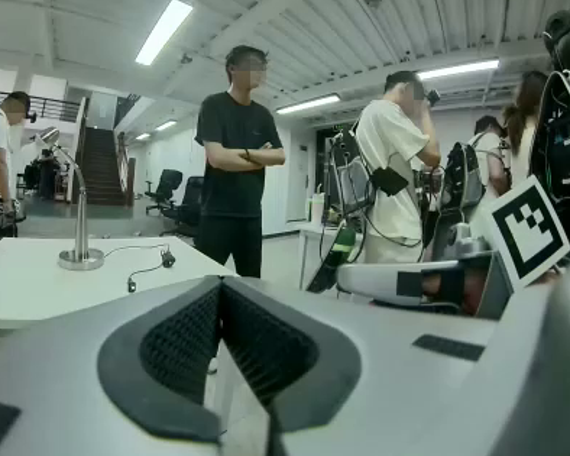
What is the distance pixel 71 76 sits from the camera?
1.66 metres

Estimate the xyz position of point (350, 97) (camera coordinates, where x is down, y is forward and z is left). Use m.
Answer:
(-2.283, 3.658, -1.339)

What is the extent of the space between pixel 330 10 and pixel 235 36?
1.04 metres

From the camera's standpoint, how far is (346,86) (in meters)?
3.02

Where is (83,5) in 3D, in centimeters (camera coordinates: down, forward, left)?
(-211.6, 77.0, 181.3)

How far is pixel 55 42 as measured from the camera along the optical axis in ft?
3.49

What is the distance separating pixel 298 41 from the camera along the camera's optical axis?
6.801 feet

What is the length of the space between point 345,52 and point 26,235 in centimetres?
511.3

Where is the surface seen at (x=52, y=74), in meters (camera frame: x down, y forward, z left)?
(-2.088, 1.425, 3.232)

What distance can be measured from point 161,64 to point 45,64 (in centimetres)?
185.8

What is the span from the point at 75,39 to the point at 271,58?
267.5 centimetres

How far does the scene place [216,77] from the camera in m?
2.76

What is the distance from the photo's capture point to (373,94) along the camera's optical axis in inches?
138.70

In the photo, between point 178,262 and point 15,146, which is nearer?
point 178,262

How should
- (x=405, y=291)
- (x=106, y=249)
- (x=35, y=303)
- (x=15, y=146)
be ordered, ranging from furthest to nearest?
(x=15, y=146), (x=106, y=249), (x=35, y=303), (x=405, y=291)

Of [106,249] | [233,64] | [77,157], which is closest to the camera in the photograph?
[106,249]

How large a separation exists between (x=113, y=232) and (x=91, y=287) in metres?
3.40

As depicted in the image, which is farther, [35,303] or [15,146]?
[15,146]

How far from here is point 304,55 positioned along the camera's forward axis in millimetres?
2391

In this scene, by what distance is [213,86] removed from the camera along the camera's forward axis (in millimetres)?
3051

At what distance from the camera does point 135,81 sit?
2442 mm

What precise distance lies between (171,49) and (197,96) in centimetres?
152.2

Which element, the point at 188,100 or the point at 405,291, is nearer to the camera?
the point at 405,291
